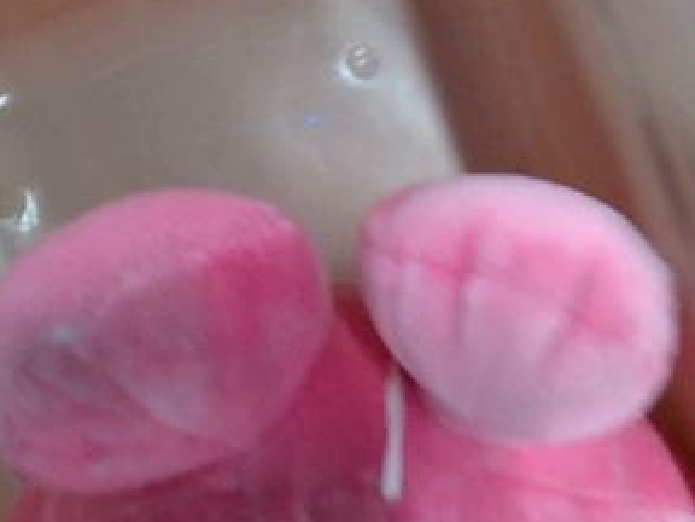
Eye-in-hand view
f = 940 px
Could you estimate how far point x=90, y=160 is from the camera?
Maybe 28.0cm.
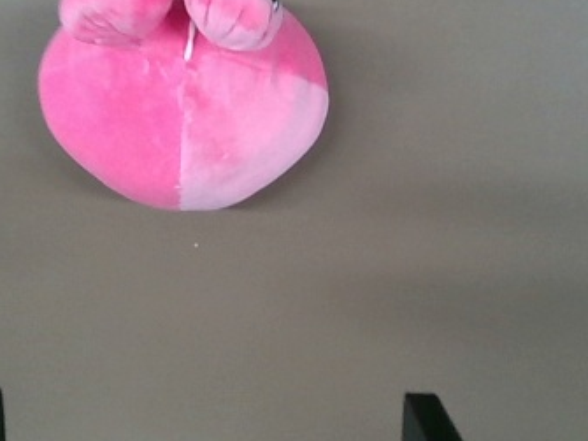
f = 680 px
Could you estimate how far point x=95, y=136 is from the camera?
Maybe 40.0cm.
